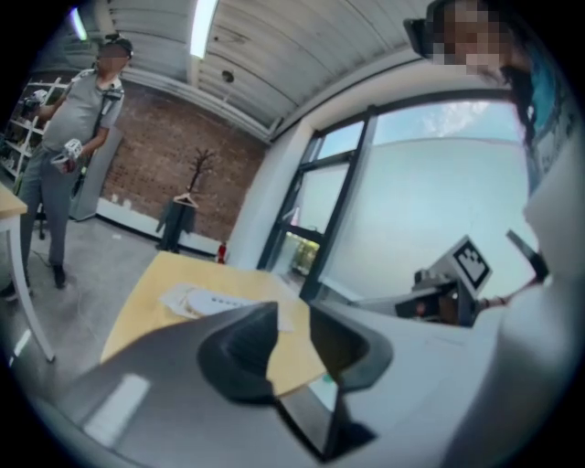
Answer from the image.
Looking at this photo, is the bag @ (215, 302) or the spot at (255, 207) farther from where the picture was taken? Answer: the spot at (255, 207)
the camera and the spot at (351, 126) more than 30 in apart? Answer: yes
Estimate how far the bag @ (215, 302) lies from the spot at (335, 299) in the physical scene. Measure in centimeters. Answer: roughly 91.5 cm
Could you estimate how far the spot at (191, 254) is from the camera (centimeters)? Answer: roughly 210.8 cm
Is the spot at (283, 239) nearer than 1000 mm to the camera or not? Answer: no
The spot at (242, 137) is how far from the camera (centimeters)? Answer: roughly 229.3 cm
